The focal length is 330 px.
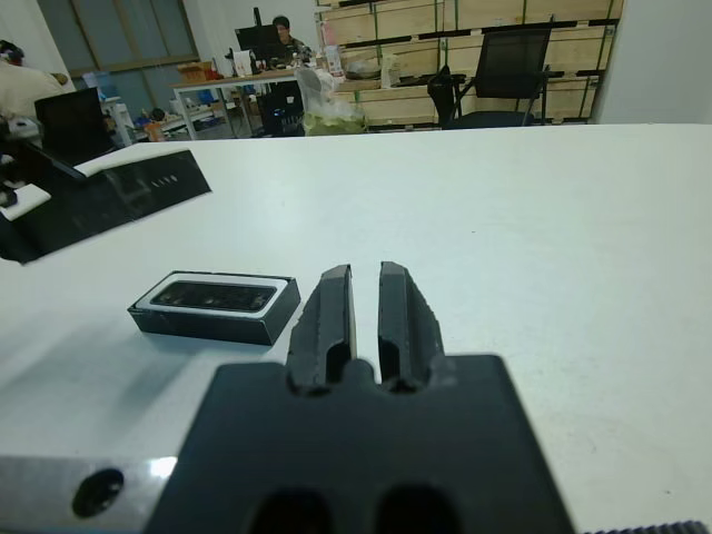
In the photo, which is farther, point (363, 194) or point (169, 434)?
point (363, 194)

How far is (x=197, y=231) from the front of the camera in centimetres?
37.4

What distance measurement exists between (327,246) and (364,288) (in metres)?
0.080

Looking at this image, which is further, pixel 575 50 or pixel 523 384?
pixel 575 50

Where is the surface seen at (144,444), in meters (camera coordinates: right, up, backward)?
(-0.115, -0.081, -0.168)

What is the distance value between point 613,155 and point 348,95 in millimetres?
2409

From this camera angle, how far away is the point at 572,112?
2.276 m

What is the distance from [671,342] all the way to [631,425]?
0.072 meters

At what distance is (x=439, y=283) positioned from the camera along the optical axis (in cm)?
25.4

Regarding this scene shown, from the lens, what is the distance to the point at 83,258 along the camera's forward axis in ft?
1.139

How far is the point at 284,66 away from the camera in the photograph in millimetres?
3203

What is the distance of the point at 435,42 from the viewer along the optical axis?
2.319 meters

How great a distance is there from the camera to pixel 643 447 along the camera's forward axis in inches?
5.64

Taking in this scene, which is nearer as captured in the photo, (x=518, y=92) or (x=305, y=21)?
(x=518, y=92)

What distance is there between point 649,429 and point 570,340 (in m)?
0.059

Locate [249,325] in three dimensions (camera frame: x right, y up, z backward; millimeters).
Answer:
(-75, -25, -210)

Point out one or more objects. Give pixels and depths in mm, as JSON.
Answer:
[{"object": "person", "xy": [279, 27], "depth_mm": 3212}, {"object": "box", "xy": [213, 306], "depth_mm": 222}]

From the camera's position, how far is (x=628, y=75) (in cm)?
184.6
